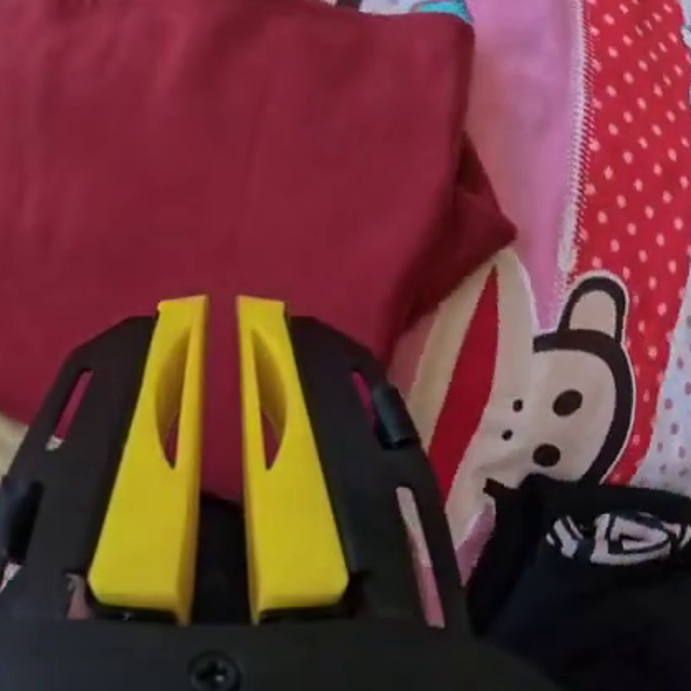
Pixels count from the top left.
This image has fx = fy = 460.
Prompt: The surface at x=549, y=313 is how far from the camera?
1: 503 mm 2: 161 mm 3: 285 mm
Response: 3

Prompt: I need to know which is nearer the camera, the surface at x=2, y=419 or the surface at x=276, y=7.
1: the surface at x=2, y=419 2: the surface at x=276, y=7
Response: 2

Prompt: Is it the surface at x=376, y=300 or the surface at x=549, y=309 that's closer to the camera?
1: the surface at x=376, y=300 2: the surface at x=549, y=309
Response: 1

